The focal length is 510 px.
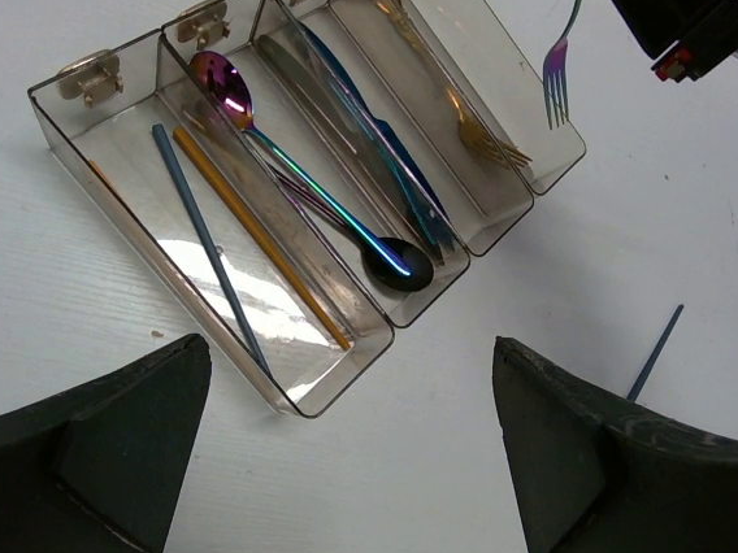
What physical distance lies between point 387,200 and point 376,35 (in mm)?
145

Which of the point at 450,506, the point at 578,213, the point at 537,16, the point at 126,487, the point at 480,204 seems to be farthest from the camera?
the point at 537,16

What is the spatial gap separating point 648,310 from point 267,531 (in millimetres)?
406

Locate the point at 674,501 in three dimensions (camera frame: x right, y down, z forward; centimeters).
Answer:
(3.6, 2.7, 5.9)

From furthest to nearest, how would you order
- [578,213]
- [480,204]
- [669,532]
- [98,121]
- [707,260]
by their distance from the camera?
[707,260] > [578,213] > [480,204] > [98,121] > [669,532]

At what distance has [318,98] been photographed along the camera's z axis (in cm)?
38.5

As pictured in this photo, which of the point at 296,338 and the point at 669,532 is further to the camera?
the point at 296,338

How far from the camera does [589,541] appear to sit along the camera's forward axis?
83 mm

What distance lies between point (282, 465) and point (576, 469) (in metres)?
0.274

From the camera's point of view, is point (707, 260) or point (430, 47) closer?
point (430, 47)

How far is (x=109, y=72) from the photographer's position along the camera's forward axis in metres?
0.291

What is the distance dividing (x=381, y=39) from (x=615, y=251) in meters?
0.294

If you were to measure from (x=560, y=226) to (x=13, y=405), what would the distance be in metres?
0.438

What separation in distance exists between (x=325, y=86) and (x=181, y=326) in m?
0.202

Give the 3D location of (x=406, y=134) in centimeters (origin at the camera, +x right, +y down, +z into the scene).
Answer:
(3.0, -11.7, 42.2)

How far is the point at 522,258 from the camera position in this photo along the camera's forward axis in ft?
1.461

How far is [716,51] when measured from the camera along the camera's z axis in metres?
0.259

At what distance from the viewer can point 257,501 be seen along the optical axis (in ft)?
1.047

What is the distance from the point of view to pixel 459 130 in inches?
17.45

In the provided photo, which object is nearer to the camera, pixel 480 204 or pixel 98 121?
pixel 98 121

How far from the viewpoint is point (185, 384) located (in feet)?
0.422

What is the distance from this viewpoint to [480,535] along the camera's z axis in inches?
14.84

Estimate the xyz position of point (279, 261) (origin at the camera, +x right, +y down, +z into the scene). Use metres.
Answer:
(-0.061, -0.010, 0.352)
